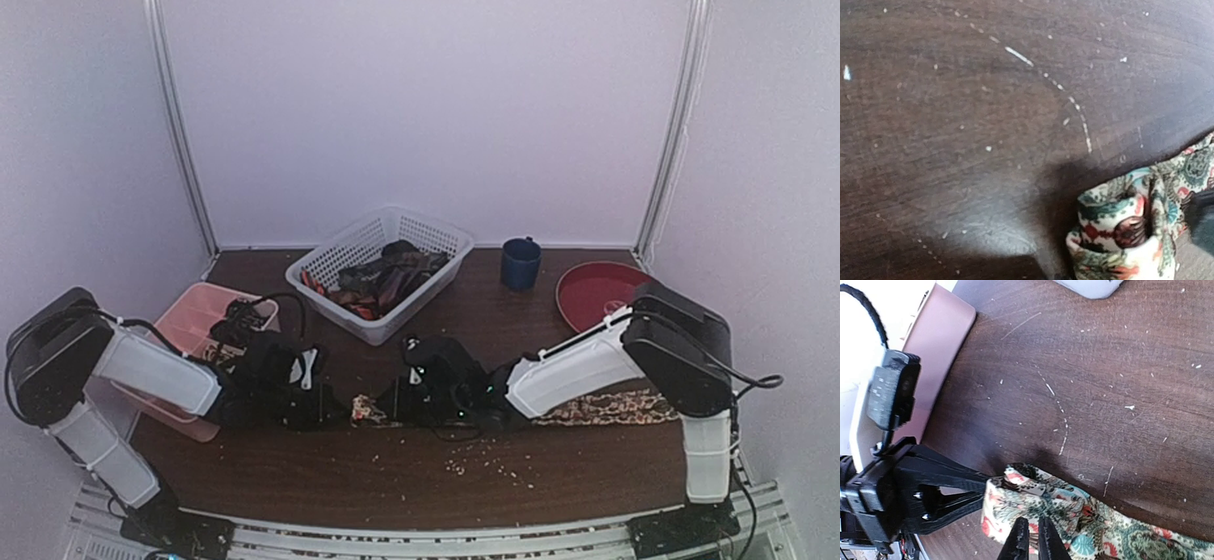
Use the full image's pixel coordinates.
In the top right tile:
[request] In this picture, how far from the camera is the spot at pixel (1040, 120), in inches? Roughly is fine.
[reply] Estimated at 4 in.
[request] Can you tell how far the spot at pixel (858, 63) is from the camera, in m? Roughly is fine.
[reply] About 0.07 m from the camera.
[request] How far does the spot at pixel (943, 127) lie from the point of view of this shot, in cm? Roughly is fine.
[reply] Its depth is about 8 cm.
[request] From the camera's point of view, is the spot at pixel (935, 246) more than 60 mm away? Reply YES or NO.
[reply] YES
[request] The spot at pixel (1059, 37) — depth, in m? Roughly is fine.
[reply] Looks like 0.11 m.
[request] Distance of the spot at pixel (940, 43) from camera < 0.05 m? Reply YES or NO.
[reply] NO
